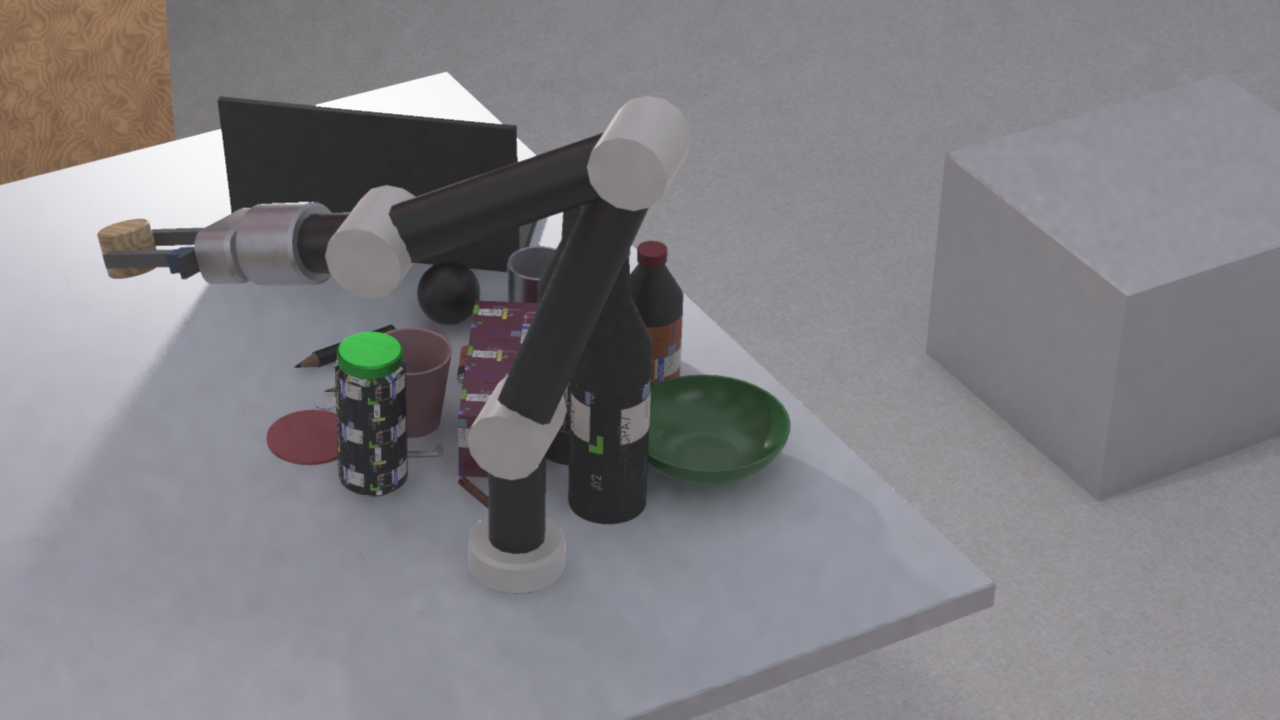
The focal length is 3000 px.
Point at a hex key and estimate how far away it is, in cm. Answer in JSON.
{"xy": [427, 453], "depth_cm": 295.4}
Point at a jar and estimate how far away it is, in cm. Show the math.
Position in the image: (371, 414)
Edges: (369, 332), (374, 496)
Apparent span = √((374 - 369)² + (496 - 332)²) = 164 px
Actual span ≈ 16.2 cm
Distance from the camera = focal length · actual span / apparent span = 3000 · 16.2 / 164 = 296.3 cm
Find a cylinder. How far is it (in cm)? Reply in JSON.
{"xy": [126, 241], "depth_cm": 272.7}
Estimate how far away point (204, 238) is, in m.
2.64
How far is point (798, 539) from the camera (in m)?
2.87
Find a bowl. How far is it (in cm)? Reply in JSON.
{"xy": [714, 429], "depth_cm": 300.1}
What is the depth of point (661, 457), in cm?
295.9
